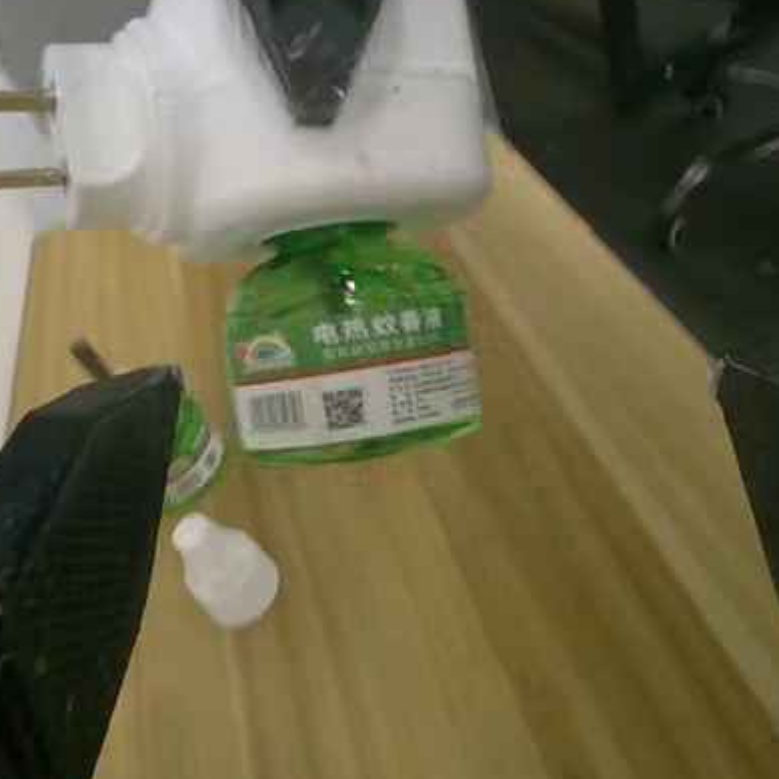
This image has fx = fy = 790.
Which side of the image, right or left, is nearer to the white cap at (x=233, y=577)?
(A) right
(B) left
B

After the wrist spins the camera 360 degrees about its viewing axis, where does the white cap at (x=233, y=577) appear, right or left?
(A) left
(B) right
A

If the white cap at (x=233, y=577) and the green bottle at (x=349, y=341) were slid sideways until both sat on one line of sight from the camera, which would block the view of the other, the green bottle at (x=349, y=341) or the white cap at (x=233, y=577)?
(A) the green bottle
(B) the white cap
A

